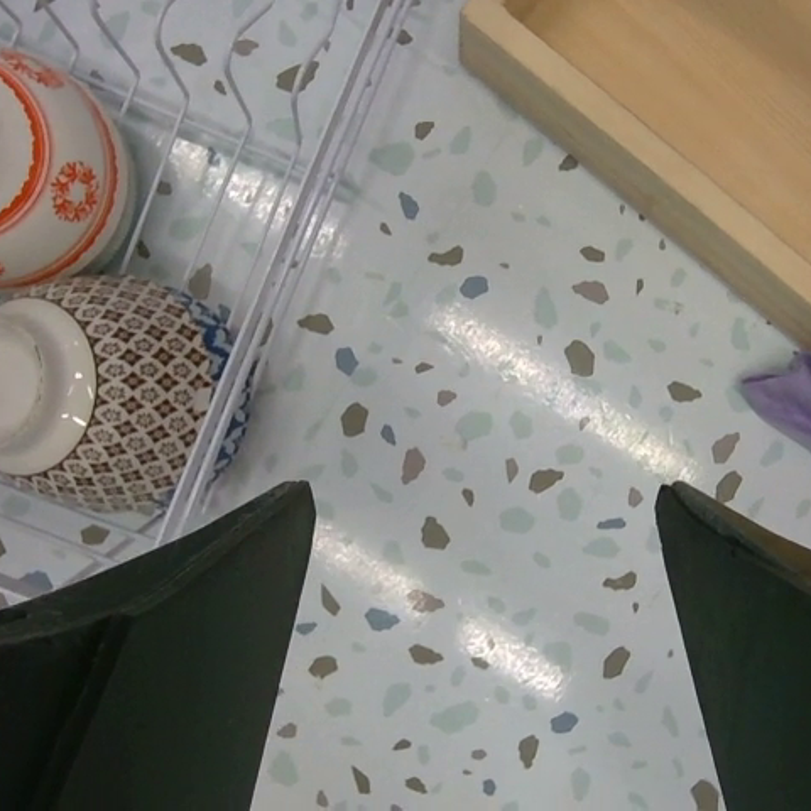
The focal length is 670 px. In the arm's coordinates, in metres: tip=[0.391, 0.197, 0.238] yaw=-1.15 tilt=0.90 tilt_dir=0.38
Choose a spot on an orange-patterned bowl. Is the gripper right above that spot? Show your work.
Orange-patterned bowl: pixel (32, 173)
Where the gripper would land: (463, 455)
Error right in the image ≈ -0.185 m
Error up in the image ≈ 0.123 m
Image right, in the arm's axes = (cos(yaw), sin(yaw)) = (cos(-1.15), sin(-1.15)) = (0.408, -0.913)
Image up, in the arm's axes = (-sin(yaw), cos(yaw)) = (0.913, 0.408)
Move = error right × image right + error up × image up = -0.185 × (0.408, -0.913) + 0.123 × (0.913, 0.408) = (0.037, 0.219) m
Goal = tip + move = (0.391, 0.197) + (0.037, 0.219) = (0.428, 0.416) m
Length of the move = √(0.037² + 0.219²) = 0.222 m
Lined up (within 0.02 m)? 0.222 ≥ 0.02, so no
